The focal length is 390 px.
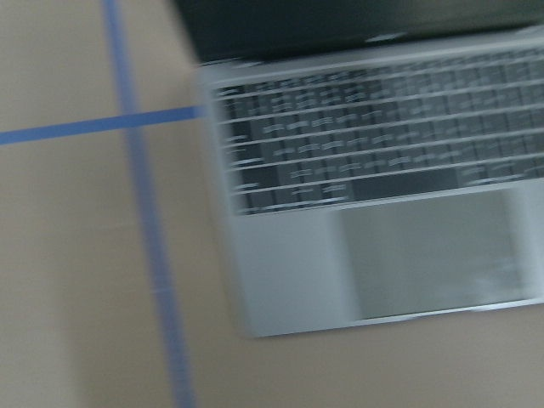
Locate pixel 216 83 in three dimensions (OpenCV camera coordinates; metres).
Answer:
(-0.042, -0.093, 0.300)

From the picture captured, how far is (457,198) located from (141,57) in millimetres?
267

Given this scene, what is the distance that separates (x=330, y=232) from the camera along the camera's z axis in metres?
0.299

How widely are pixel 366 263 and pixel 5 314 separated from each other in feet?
0.930

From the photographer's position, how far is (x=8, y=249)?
12.13 inches

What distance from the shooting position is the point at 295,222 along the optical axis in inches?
11.72

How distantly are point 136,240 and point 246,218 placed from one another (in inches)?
3.48

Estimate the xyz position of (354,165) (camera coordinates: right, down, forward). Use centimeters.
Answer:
(6.1, -3.0, 29.4)

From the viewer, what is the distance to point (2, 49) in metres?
0.310

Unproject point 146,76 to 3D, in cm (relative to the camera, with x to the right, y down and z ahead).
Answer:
(-9.9, -10.1, 31.0)

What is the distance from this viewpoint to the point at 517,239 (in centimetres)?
29.7

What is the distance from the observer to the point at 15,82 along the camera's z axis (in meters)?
0.310

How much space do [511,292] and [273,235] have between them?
189mm

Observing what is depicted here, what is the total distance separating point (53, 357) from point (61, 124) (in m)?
0.183

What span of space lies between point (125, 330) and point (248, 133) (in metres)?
0.179

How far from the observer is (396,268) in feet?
0.984

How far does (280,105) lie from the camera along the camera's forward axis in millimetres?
292

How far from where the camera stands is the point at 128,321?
0.307 m
